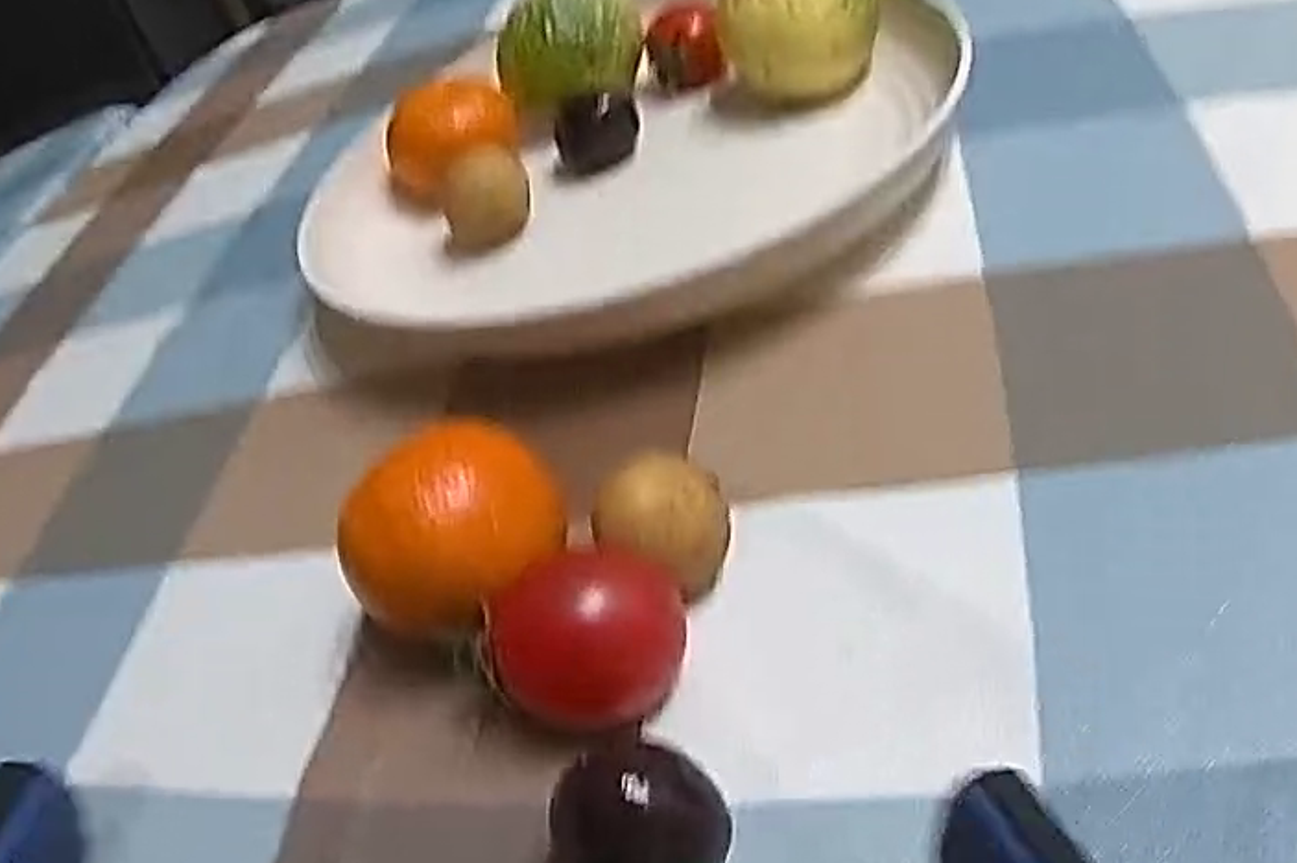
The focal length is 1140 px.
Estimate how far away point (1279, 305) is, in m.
0.194
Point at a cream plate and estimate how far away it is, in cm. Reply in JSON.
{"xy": [737, 200], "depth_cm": 29.4}
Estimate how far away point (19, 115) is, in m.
2.237
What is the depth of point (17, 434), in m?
0.376
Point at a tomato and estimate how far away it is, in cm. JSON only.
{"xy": [583, 633], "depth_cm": 17.7}
